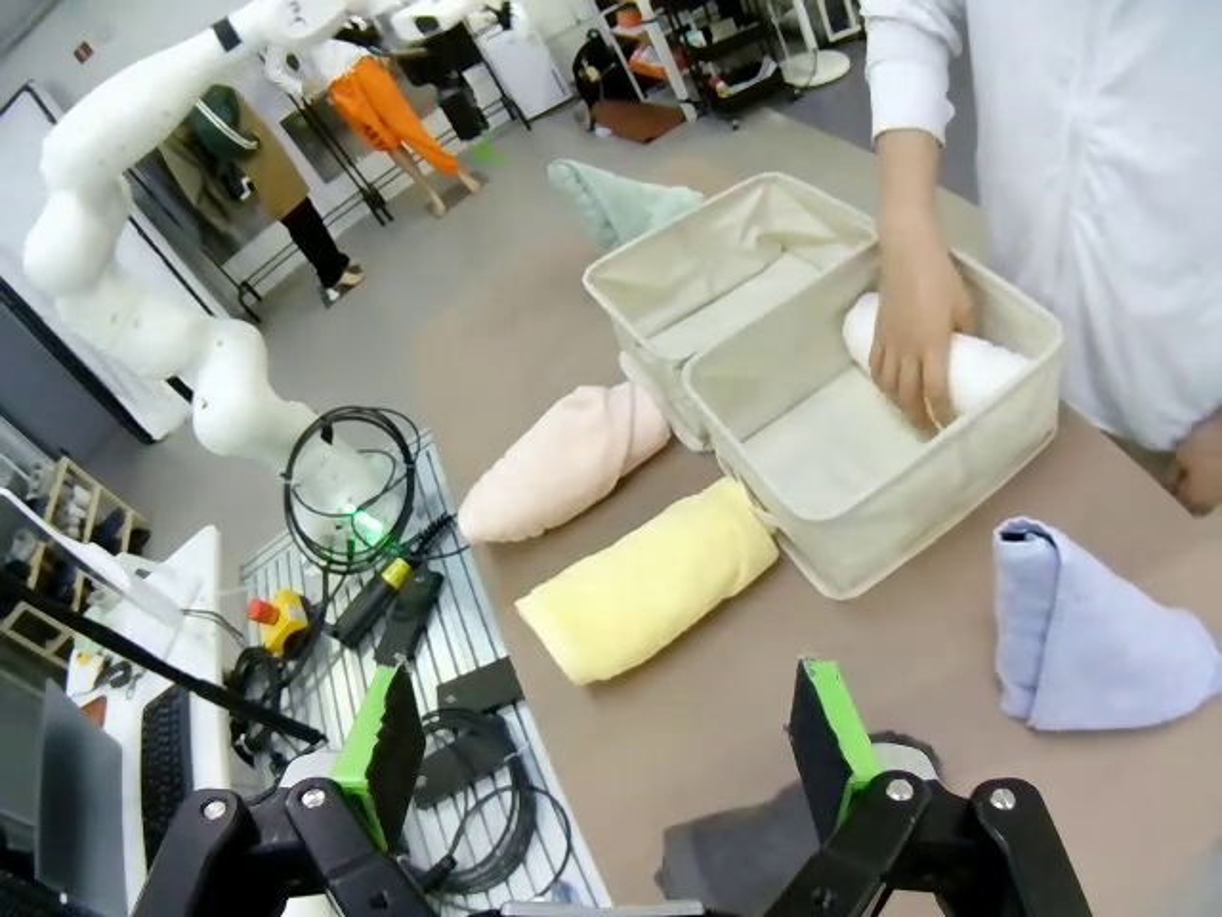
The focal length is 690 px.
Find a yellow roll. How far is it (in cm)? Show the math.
Position in the image: (625, 600)
Endpoints: (548, 651), (759, 520)
Size in the image = √((759 - 548)² + (651 - 520)²) = 248 px
Real size ≈ 21.0 cm
Distance = focal length · real size / size in the image = 690 · 21.0 / 248 = 58.4 cm
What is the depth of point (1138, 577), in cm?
45.4
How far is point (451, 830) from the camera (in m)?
0.737
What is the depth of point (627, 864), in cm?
51.1
